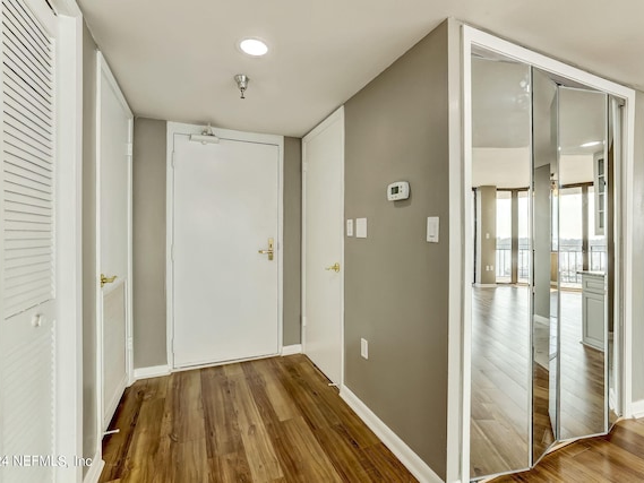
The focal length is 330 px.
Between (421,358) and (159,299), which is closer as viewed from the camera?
(421,358)

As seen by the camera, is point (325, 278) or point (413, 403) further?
point (325, 278)

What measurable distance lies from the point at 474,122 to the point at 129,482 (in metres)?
2.41

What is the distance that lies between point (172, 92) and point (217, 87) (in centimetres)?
35

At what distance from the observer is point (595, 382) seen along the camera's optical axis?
2.03m

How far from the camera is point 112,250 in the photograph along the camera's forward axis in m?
2.13

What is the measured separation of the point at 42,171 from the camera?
1253 mm

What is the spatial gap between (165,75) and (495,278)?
2.24 meters

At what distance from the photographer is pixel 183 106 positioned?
101 inches

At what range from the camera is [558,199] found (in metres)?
1.79

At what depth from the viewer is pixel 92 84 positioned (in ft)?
5.41

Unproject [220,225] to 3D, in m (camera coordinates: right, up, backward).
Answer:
(-0.94, 0.15, -3.06)

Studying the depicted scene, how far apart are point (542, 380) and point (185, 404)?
2311mm

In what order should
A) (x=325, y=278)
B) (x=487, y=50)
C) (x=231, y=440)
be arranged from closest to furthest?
1. (x=487, y=50)
2. (x=231, y=440)
3. (x=325, y=278)

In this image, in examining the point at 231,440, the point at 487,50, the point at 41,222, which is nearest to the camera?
the point at 41,222

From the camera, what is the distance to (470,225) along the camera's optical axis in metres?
1.50

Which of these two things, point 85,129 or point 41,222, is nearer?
point 41,222

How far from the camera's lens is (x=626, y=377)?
2.11 metres

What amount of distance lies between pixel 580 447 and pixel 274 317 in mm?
2461

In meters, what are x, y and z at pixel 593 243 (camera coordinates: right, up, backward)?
(1.72, -0.01, -2.03)

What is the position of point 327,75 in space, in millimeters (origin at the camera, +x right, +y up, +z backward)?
(37, 1028, -2019)

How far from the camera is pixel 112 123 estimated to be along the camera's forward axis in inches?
82.2

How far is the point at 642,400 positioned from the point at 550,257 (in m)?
1.45
